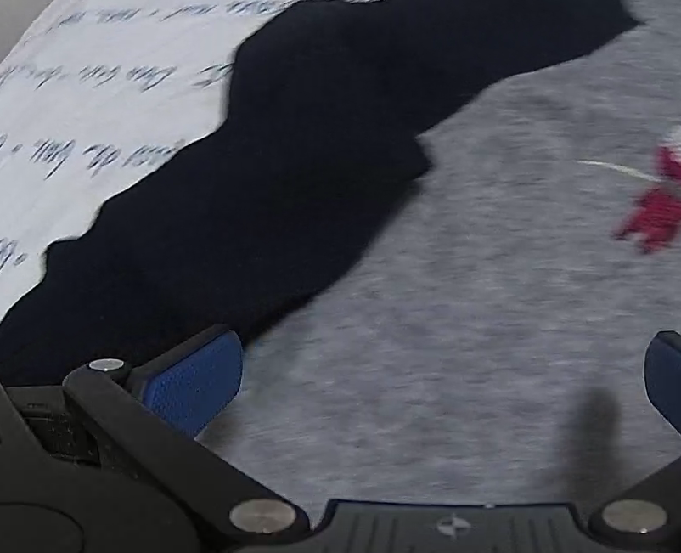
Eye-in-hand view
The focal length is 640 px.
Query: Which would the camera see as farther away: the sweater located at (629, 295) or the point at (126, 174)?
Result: the point at (126, 174)
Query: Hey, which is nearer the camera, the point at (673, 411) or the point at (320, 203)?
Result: the point at (673, 411)
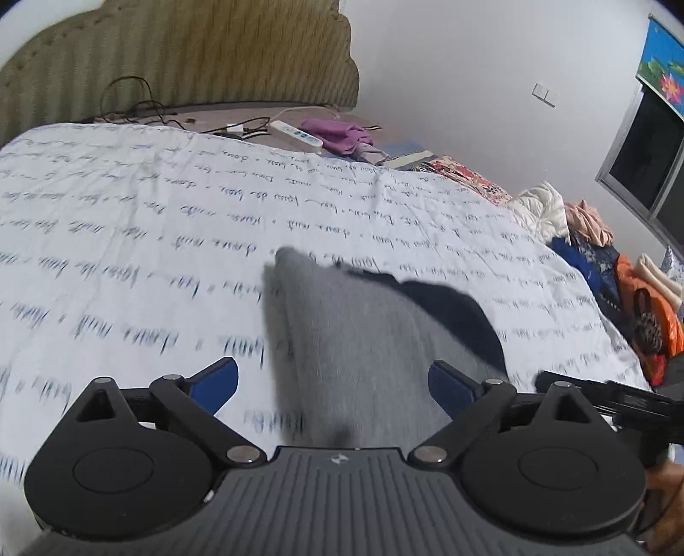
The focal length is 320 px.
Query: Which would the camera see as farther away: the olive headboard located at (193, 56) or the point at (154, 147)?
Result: the olive headboard located at (193, 56)
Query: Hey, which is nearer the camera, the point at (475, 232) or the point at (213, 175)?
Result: the point at (213, 175)
